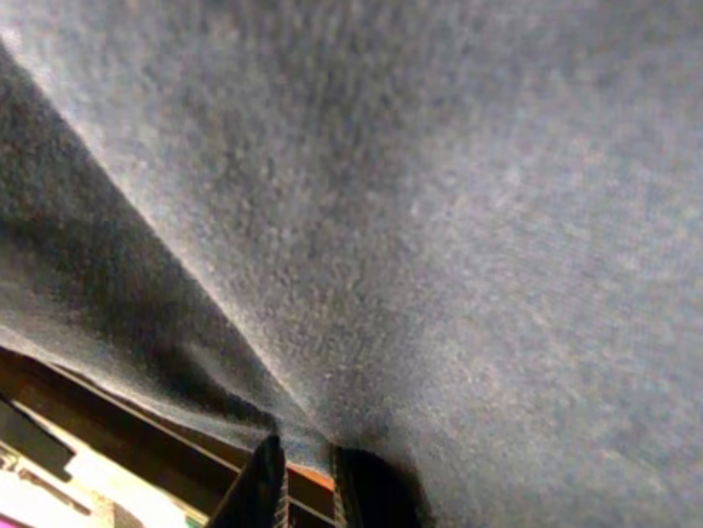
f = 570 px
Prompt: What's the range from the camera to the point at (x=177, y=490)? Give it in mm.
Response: 138 mm

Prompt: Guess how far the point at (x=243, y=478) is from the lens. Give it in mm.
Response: 74 mm

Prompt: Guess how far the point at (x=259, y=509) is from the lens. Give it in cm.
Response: 6.7 cm

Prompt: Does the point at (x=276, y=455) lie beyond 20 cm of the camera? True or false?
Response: false

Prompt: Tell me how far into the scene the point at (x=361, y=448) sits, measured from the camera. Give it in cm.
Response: 8.5 cm

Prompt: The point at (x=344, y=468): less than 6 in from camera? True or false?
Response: true

